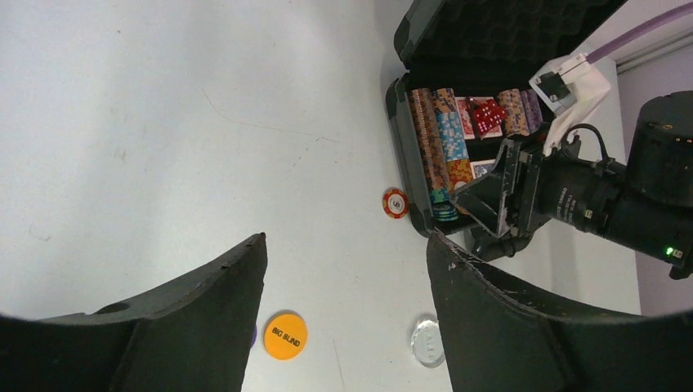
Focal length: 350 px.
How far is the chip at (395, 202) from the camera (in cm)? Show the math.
True size: about 4.1 cm
Endpoints: (395, 188), (395, 218)
Apparent size = 218 - 188 = 30 px
Depth = focal length * true size / apparent size = 350 * 4.1 / 30 = 47.8 cm
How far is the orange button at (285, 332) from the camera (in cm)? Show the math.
True size: about 4.7 cm
Endpoints: (285, 314), (285, 359)
Apparent size = 359 - 314 = 45 px
Depth = focal length * true size / apparent size = 350 * 4.7 / 45 = 36.6 cm
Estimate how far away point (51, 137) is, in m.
0.310
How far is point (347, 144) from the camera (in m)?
0.451
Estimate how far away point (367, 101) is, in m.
0.476
